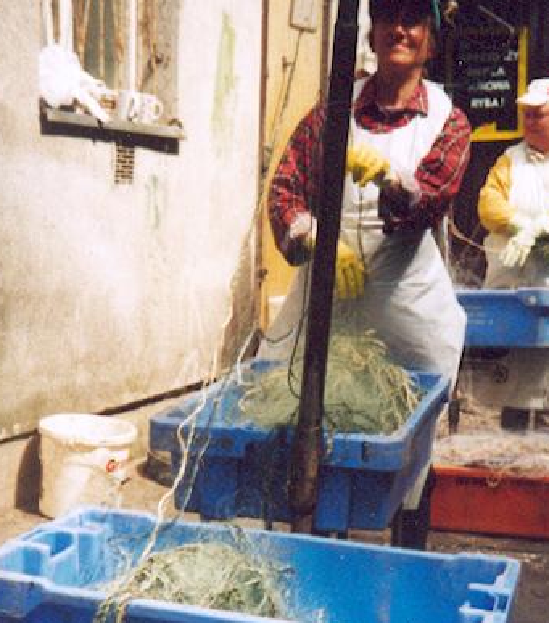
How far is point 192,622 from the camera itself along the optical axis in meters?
2.01

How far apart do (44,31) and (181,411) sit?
2.85m

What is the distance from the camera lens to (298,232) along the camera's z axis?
3.29m

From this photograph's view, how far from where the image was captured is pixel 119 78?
19.0ft

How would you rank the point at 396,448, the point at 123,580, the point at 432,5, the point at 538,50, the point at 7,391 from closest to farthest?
1. the point at 123,580
2. the point at 396,448
3. the point at 432,5
4. the point at 7,391
5. the point at 538,50

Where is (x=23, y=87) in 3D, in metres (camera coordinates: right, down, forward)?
(-1.09, -0.97, 4.78)

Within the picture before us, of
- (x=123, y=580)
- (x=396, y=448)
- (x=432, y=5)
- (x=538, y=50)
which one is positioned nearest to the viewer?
(x=123, y=580)

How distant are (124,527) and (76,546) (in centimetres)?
17

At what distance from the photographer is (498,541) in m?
5.06

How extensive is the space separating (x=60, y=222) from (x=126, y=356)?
0.97 meters

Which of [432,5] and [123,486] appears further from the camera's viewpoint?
[123,486]

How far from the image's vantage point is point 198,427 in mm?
2756

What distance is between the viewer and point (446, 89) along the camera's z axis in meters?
8.13

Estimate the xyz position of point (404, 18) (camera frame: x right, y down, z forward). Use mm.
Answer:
(422, -947, 3542)

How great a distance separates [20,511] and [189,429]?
2.59 m

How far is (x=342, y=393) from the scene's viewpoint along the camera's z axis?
3.11m

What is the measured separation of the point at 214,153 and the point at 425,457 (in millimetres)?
3747

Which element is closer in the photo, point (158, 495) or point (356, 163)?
point (356, 163)

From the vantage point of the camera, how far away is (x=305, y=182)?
11.5ft

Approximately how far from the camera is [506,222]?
6086 mm

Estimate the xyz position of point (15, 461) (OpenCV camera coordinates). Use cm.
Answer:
(-119, 69, 504)

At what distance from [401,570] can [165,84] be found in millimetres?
4188

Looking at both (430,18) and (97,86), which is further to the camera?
(97,86)
